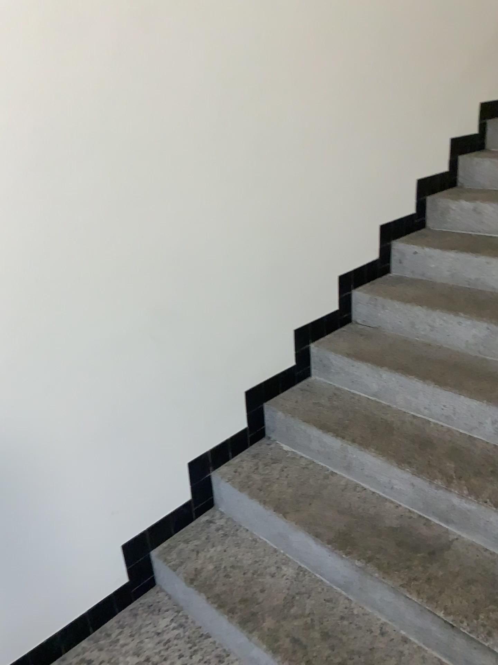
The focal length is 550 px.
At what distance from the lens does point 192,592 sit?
1766mm

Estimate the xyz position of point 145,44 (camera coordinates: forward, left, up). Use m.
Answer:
(1.48, 0.27, 0.75)

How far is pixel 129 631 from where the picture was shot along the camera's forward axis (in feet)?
5.86

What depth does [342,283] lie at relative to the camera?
7.84ft

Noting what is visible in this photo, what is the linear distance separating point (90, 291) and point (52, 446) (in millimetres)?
451

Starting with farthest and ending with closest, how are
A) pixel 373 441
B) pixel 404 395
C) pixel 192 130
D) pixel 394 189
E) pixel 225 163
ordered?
pixel 394 189
pixel 404 395
pixel 373 441
pixel 225 163
pixel 192 130

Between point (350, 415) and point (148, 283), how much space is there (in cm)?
92

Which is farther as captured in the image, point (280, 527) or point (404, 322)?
point (404, 322)

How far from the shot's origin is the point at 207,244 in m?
1.80

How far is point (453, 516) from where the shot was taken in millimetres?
1673

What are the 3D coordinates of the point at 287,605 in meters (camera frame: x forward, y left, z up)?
(1.64, -0.12, -0.83)

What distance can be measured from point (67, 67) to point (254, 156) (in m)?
0.69

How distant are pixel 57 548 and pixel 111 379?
1.73 ft

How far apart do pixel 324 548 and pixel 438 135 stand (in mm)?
2021

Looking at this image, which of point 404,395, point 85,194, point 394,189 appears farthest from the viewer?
point 394,189

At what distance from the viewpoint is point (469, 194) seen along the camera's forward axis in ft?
8.66

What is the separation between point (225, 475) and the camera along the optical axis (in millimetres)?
2041

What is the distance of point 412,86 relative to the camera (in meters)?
2.43

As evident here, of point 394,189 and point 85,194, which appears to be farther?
point 394,189

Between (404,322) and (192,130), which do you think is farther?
(404,322)

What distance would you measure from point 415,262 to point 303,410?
0.90 metres

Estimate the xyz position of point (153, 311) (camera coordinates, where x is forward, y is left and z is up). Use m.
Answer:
(1.70, 0.29, 0.04)

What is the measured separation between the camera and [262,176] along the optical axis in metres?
1.90
